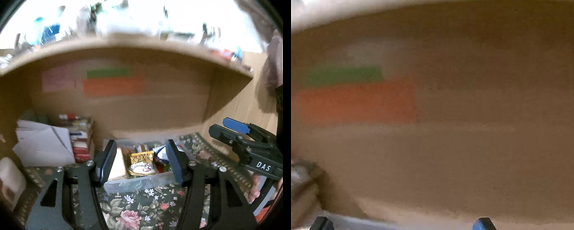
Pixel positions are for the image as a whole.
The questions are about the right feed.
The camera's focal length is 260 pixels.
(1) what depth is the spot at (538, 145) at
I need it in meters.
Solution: 0.342
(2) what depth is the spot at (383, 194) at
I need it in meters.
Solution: 0.418
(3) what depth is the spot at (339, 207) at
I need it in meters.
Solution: 0.447
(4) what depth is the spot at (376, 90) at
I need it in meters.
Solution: 0.375
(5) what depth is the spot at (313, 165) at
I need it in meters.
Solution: 0.429
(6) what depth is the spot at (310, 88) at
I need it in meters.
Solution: 0.396
